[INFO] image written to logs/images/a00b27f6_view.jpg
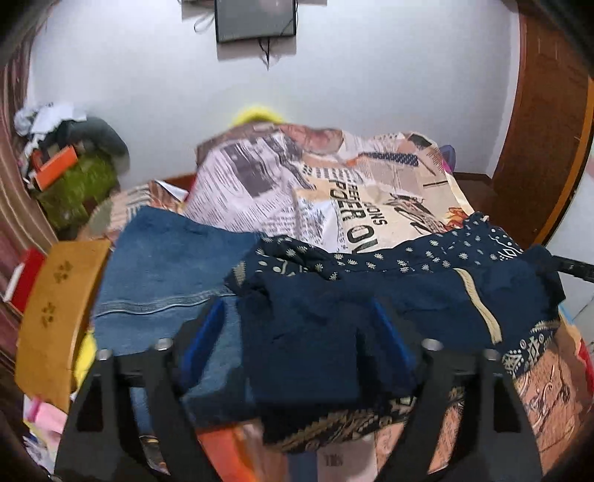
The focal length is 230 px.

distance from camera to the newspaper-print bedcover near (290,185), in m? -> 0.442 metres
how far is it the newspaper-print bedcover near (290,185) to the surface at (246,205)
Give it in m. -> 0.097 metres
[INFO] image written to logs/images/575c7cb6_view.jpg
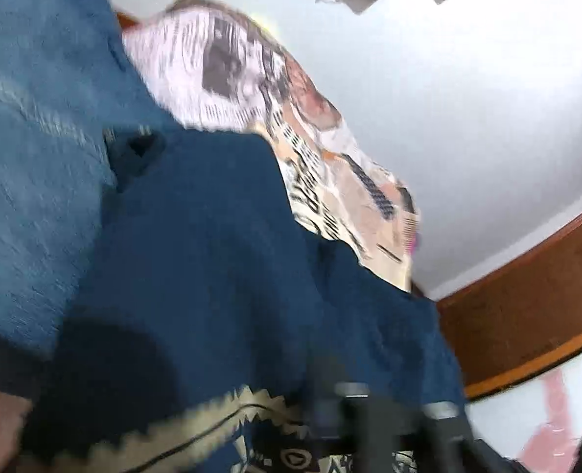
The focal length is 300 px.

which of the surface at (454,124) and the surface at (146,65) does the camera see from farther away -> The surface at (454,124)
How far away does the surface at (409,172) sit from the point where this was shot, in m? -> 1.495 metres
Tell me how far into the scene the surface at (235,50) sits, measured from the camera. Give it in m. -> 0.399 metres
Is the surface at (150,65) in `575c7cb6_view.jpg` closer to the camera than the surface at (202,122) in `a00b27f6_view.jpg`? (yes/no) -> Yes
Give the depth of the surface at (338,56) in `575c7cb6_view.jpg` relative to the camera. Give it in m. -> 1.096 metres
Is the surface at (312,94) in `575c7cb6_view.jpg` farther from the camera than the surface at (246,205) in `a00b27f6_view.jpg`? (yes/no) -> Yes
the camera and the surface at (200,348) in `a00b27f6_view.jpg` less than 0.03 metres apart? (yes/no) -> No
